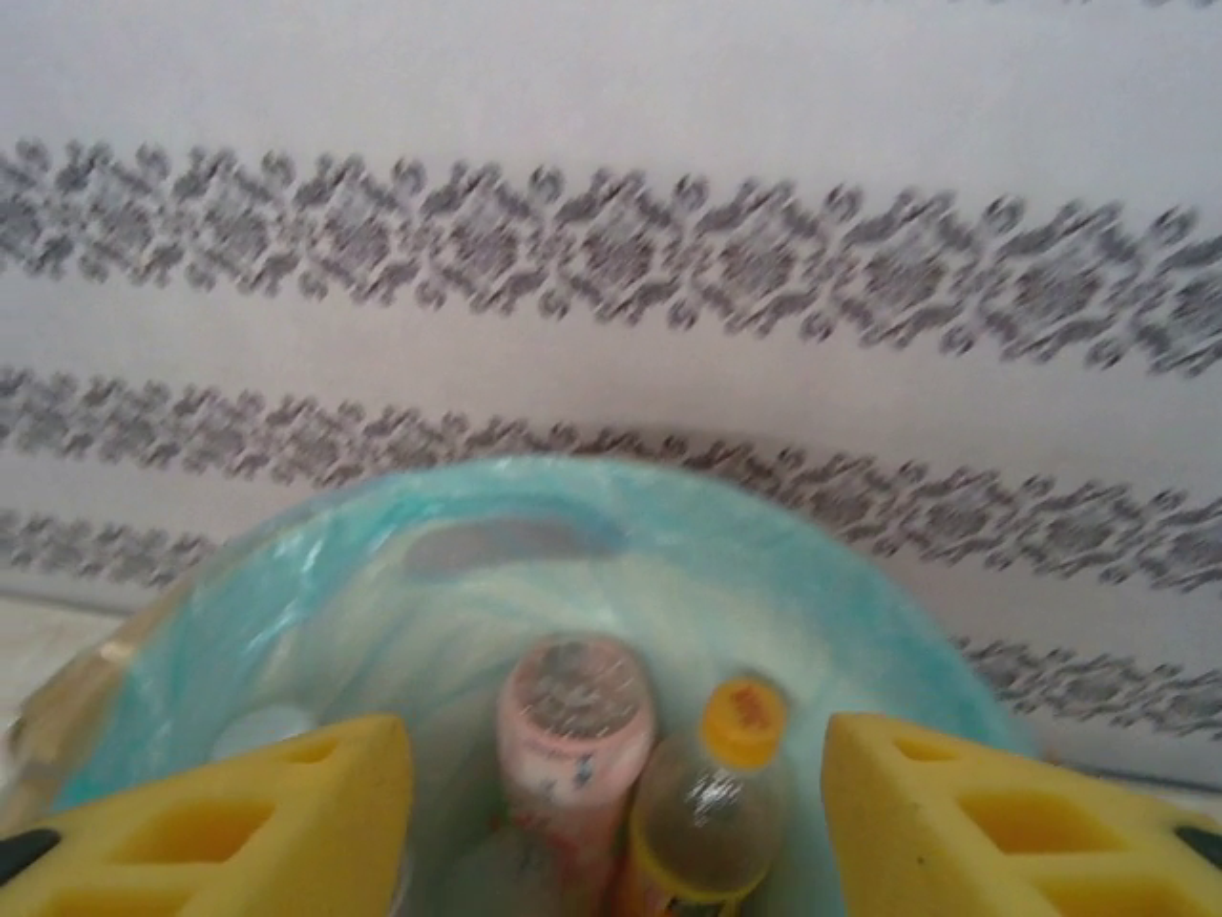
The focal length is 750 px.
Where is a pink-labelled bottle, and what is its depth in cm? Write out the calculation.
Location: (575, 707)
Edges: (499, 747), (631, 788)
Span in pixels = sqrt((631 - 499)^2 + (788 - 747)^2) = 138 px
Actual span ≈ 5.6 cm
Depth = focal length * actual span / span in pixels = 750 * 5.6 / 138 = 30.4 cm
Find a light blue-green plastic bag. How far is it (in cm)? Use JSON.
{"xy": [396, 593], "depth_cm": 27.4}
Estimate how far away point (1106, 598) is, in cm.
40.7
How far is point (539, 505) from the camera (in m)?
0.29
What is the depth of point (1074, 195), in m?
0.28
